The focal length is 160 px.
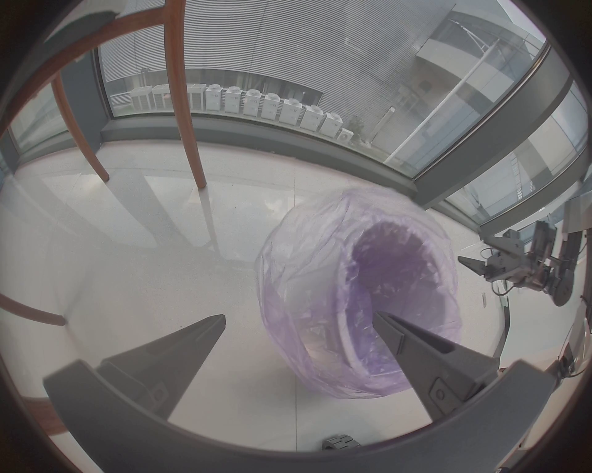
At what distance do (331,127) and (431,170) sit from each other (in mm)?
524

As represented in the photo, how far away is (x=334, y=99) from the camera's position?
0.398 m

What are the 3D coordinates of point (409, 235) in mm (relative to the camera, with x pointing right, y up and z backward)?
(167, 2, -206)

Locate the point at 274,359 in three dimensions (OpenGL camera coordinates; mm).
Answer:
(-46, -260, -285)

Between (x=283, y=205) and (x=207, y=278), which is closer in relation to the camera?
(x=207, y=278)

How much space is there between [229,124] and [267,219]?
0.345 meters

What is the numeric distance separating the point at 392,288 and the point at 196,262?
0.397m

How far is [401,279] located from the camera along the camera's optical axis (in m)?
0.248

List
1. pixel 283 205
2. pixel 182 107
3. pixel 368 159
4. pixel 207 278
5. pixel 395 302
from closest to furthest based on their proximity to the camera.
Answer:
pixel 182 107 → pixel 395 302 → pixel 207 278 → pixel 283 205 → pixel 368 159

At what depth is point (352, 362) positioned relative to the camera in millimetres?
115

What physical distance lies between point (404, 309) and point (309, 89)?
1.988ft

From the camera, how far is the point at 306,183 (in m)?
0.491

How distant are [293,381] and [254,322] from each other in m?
0.164

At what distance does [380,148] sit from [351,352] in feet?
2.279

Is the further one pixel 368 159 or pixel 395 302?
pixel 368 159

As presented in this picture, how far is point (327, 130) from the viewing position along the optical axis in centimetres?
49.9

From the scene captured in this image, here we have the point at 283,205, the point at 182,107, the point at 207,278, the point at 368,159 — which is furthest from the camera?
the point at 368,159

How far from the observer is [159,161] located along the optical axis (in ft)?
1.153

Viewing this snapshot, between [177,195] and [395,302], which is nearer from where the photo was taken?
[395,302]

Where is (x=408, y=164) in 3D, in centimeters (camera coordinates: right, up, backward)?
(51.6, 33.2, -60.2)

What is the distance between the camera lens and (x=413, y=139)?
48.7 centimetres

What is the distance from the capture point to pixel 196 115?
1.293 ft

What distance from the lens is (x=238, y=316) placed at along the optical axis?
0.974 feet
